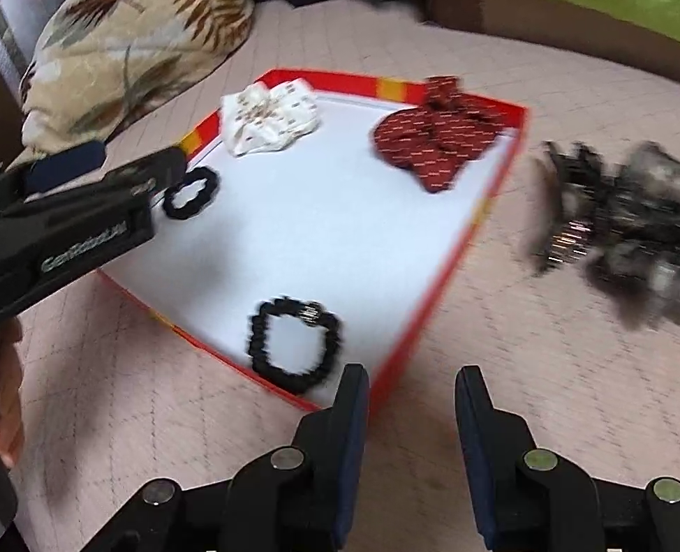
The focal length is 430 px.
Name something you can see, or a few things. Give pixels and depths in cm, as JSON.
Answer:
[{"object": "thicker black scrunchie", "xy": [294, 344], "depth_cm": 23.0}]

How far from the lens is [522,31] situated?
1.459ft

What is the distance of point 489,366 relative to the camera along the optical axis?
0.21 m

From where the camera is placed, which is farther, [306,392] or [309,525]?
[306,392]

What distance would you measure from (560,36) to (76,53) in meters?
0.59

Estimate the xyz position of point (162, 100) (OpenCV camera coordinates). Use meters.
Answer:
(-0.237, -0.221, 0.489)

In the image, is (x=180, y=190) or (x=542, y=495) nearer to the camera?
(x=542, y=495)

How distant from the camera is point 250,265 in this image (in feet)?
0.90

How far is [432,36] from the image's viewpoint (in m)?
0.48

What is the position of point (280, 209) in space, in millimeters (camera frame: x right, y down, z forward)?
(-43, -47, 302)

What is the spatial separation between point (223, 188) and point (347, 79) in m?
0.15

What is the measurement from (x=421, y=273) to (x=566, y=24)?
400mm

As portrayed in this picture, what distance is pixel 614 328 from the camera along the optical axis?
0.20 m

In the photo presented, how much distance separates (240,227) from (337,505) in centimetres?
25.2

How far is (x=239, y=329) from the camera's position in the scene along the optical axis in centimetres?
24.8

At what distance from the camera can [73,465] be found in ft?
0.70

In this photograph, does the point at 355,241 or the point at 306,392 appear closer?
the point at 306,392

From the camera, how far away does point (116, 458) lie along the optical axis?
0.696 feet
